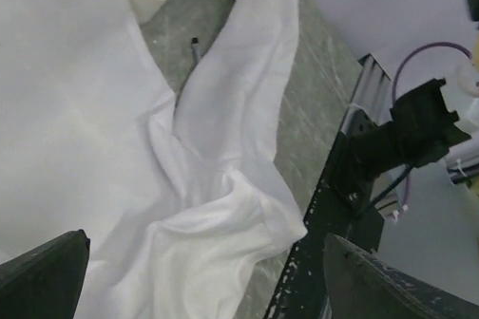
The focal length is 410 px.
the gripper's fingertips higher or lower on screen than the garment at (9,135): Lower
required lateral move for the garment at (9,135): Left
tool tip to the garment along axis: 5 inches
